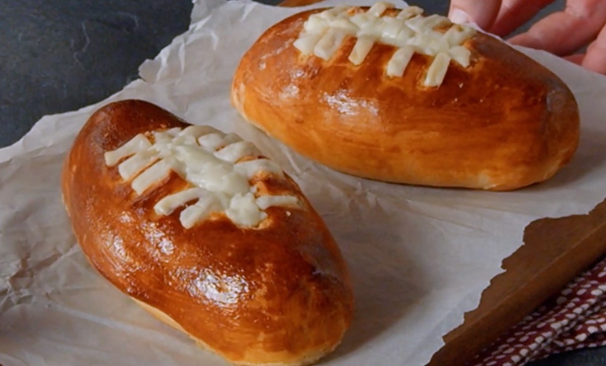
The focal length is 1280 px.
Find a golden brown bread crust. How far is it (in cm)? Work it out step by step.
Position in the image: (408, 114)
Edge pixels: (234, 88), (578, 136)
Size in the image = sqrt((578 - 234)^2 + (136 - 88)^2) = 347 px
Actual size: about 17.0 cm
Depth = focal length * actual size / size in the image = 1280 * 17.0 / 347 = 62.7 cm
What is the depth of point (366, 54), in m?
0.626
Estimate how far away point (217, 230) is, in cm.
53.4
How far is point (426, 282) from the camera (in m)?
0.575
